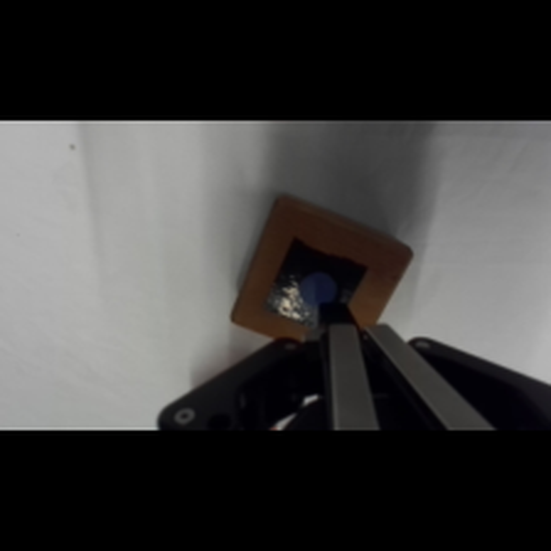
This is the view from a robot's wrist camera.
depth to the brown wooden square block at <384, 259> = 0.185 m
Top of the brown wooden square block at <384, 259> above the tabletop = 0.036 m
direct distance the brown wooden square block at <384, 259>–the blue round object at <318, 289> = 0.045 m
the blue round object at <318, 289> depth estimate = 0.191 m
